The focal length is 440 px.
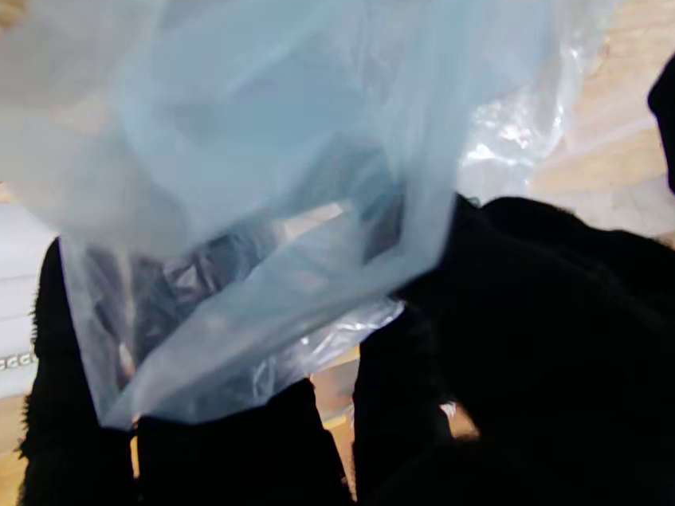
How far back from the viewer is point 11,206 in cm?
24.5

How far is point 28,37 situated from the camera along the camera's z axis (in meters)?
0.131

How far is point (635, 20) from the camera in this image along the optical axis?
9.00 inches

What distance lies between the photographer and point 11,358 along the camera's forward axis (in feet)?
0.842

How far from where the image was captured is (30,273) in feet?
0.882

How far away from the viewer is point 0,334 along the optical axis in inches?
10.04

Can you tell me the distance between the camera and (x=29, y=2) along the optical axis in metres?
0.125
